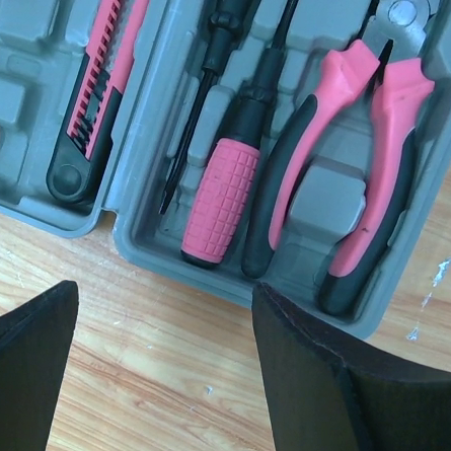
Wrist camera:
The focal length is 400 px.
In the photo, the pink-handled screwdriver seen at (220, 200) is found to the right of the gripper.
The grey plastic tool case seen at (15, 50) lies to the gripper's left.
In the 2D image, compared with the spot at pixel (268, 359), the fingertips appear higher.
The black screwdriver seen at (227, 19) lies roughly 116 mm from the fingertips.
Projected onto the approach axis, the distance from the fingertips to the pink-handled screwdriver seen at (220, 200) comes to 41 mm.
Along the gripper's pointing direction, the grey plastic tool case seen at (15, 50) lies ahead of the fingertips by 118 mm.
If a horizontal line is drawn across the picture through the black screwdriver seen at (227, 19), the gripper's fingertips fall below it.
